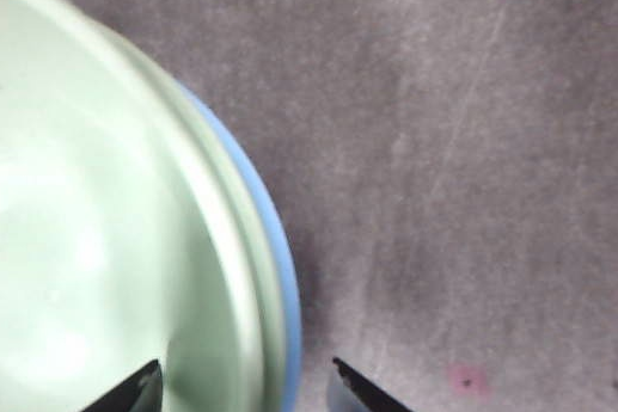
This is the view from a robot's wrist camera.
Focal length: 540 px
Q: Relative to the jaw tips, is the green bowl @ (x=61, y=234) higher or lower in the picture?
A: higher
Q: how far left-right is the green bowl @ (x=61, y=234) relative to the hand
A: 5.2 centimetres left
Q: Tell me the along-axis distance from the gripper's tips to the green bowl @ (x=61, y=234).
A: roughly 3.1 centimetres
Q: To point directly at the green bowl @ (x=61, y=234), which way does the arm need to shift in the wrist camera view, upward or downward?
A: up
